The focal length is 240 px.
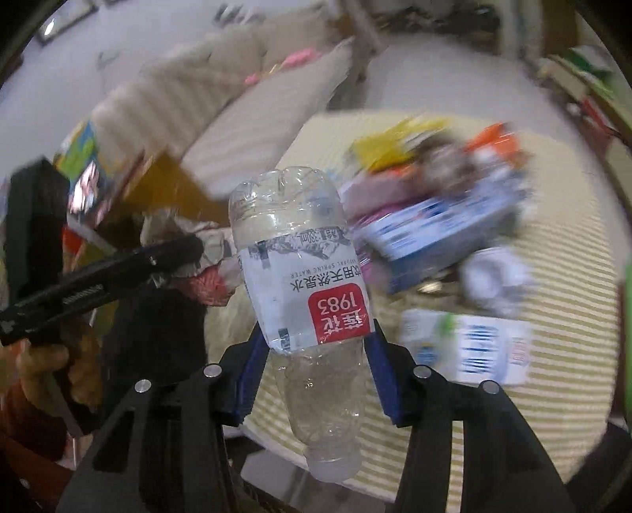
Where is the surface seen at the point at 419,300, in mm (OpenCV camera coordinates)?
(91, 30, 201)

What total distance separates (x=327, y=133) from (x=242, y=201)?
0.356m

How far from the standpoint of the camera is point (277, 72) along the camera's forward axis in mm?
1066

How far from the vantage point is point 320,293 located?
0.330ft

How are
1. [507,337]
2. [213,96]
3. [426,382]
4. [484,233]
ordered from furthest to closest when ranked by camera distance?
[213,96] → [484,233] → [507,337] → [426,382]

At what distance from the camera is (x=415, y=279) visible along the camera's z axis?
177 millimetres

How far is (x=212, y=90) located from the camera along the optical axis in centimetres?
89.1

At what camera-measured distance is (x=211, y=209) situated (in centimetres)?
41.8

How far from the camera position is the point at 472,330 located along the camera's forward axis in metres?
0.143

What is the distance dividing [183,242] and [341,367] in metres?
0.124

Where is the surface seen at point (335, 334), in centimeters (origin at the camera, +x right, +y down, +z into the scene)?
(0.8, 2.9, 10.1)

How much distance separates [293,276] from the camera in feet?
0.325

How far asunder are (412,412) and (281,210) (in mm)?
93

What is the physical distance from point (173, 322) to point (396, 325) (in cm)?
25.5

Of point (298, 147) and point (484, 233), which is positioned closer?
point (484, 233)

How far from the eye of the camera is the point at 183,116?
804 millimetres

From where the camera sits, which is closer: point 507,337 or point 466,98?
point 507,337

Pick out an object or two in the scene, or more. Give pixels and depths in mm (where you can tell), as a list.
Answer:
- white milk carton (466, 347): 139 mm
- clear plastic water bottle (300, 252)
- long blue box (435, 228): 148 mm
